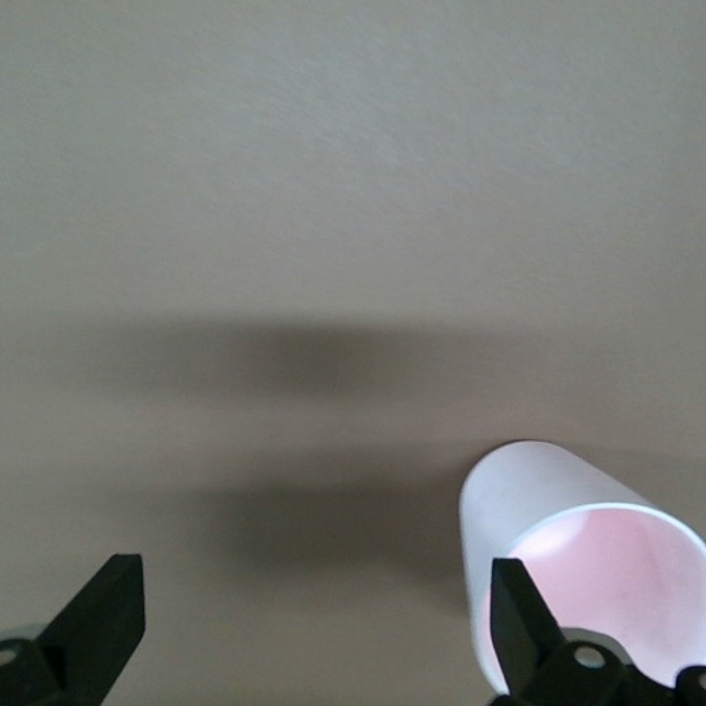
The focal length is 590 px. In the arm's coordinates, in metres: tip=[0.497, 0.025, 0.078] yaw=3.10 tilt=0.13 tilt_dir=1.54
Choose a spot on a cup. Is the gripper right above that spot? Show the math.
Cup: pixel (620, 570)
Spot straight below the gripper: (332, 450)
Offset right in the image ≈ 0.113 m
Offset up in the image ≈ -0.039 m
Image right, in the arm's axes = (cos(yaw), sin(yaw)) = (cos(3.10), sin(3.10)) = (-0.999, 0.042)
Image up, in the arm's axes = (-sin(yaw), cos(yaw)) = (-0.042, -0.999)
Move = offset right × image right + offset up × image up = 0.113 × (-0.999, 0.042) + (-0.039) × (-0.042, -0.999) = (-0.111, 0.044) m
New position = tip + move = (0.497, 0.025) + (-0.111, 0.044) = (0.386, 0.069) m
Distance to move = √((-0.111)² + 0.044²) = 0.119 m
Lined up (within 0.02 m)? 0.119 ≥ 0.02, so no
